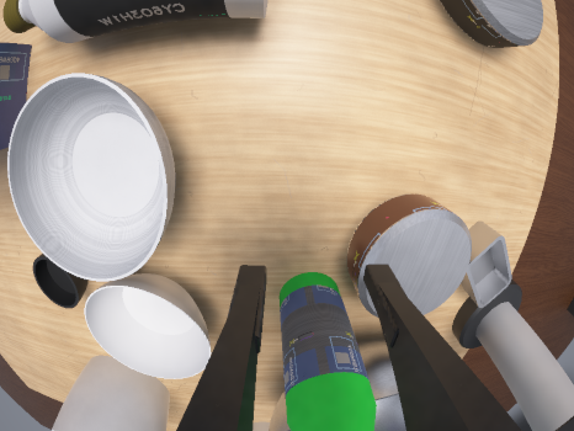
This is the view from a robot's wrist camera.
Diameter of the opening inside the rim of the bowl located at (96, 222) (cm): 10.6
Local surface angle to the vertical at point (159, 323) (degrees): 90
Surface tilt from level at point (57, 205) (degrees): 59
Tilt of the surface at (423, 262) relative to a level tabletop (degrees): 0
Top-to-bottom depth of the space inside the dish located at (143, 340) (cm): 3.6
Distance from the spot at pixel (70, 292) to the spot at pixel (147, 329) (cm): 7.9
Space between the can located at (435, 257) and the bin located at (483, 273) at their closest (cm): 0.5
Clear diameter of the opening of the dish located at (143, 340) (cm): 9.7
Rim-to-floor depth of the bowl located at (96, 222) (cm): 4.2
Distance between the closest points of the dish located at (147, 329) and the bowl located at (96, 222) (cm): 1.1
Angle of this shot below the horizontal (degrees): 67
